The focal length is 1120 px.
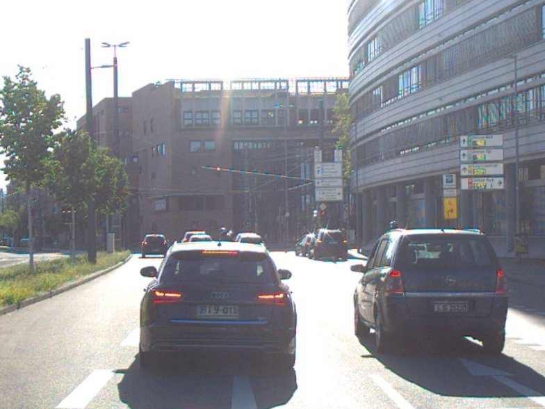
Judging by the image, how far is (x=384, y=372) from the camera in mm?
12913

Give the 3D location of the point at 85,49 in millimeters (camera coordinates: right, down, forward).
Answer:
(-8215, -6503, 49332)

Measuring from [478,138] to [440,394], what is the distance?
36.8 metres

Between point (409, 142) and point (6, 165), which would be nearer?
point (6, 165)

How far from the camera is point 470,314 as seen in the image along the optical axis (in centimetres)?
1438

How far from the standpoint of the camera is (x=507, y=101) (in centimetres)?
5208

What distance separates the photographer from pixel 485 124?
178ft

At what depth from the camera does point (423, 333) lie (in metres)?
14.5

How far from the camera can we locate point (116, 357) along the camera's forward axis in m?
14.4

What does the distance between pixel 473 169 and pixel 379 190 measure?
1154 inches

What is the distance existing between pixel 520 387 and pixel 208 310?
132 inches

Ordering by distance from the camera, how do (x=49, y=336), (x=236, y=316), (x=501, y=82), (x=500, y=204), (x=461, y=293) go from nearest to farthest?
(x=236, y=316)
(x=461, y=293)
(x=49, y=336)
(x=501, y=82)
(x=500, y=204)

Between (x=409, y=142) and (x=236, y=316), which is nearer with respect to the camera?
(x=236, y=316)

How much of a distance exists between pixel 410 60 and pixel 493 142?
2032cm

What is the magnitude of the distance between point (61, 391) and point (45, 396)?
336 mm

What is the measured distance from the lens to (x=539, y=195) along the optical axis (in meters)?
51.1

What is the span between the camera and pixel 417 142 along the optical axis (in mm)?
64286

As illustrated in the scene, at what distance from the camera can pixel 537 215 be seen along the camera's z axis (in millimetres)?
51299

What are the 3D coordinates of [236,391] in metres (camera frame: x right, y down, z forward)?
(-0.37, 1.80, 11.24)

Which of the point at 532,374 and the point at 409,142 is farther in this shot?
the point at 409,142

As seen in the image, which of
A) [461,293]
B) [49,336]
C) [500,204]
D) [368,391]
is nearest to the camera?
[368,391]

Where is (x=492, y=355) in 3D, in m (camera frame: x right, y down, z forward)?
(2.92, 1.91, 14.94)

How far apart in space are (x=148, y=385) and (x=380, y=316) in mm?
4818
